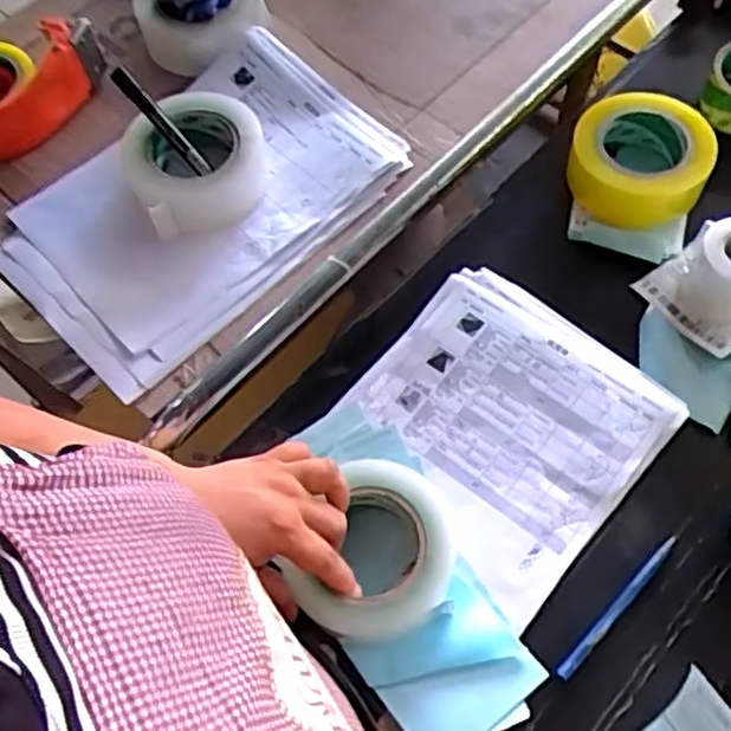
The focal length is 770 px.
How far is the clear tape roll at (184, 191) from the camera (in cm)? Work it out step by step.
Opposite edges: (119, 161), (268, 161)
Actual span across the line of sight ≈ 13.5 cm
Span in pixels = 268 − 119 = 149 px
Distance = focal length × actual span / span in pixels = 770 × 13.5 / 149 = 69.8 cm
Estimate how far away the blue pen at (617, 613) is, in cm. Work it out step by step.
Opposite edges: (675, 536), (559, 678)
Actual span across the line of sight ≈ 13.2 cm
Span in pixels = √((675 − 559)² + (678 − 536)²) = 183 px
Distance = focal length × actual span / span in pixels = 770 × 13.2 / 183 = 55.5 cm
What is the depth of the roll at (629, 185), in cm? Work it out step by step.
Opposite edges: (567, 158), (717, 158)
Actual span across the line of sight ≈ 14.1 cm
Span in pixels = 717 − 567 = 150 px
Distance = focal length × actual span / span in pixels = 770 × 14.1 / 150 = 72.4 cm
